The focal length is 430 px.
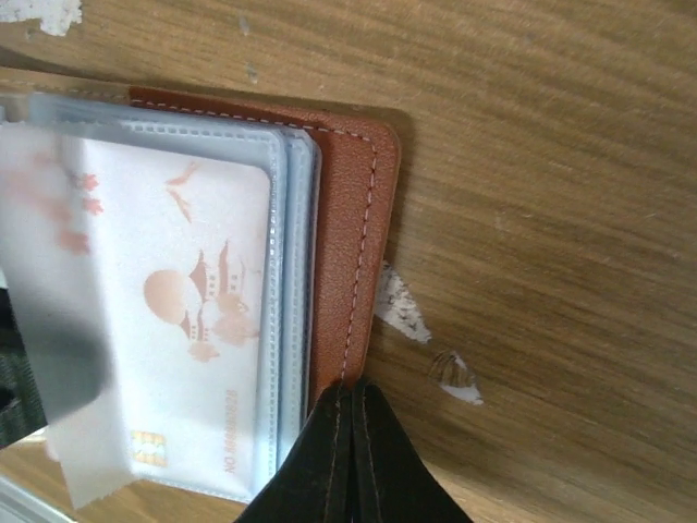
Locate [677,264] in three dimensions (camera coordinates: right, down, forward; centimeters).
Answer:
(5.2, 0.0, 6.7)

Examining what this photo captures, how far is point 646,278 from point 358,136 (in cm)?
5.4

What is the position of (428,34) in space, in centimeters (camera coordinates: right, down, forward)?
(1.3, -3.7, 6.9)

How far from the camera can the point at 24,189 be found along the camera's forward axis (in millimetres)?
86

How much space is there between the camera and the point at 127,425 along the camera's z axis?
108 mm

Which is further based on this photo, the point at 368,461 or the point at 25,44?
the point at 25,44

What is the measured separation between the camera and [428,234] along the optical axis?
0.08m

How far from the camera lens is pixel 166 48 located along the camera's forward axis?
8.5 cm

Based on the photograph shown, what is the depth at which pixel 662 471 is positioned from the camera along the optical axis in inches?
3.10

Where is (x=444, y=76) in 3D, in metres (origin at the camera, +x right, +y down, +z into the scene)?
(0.016, -0.031, 0.070)

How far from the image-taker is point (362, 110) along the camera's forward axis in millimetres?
76

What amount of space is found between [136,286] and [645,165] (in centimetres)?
9.7

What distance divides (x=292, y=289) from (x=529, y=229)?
0.146 ft

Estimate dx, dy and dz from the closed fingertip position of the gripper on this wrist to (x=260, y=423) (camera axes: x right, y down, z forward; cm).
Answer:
(-2.1, 0.3, 0.0)

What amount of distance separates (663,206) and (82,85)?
0.11m

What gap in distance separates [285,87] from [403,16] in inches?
0.95

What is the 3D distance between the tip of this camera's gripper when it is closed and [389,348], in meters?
0.02

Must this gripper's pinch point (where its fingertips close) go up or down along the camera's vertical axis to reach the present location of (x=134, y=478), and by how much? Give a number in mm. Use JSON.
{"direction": "down", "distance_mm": 27}

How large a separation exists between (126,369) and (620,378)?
4.13 inches

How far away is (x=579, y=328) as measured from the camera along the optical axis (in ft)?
0.25

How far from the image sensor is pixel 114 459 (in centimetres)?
11.2

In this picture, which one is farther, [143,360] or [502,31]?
[143,360]

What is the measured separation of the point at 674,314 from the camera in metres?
0.07

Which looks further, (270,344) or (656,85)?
(270,344)

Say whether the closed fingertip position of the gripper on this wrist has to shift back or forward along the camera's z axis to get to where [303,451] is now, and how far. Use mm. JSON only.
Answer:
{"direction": "back", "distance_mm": 31}
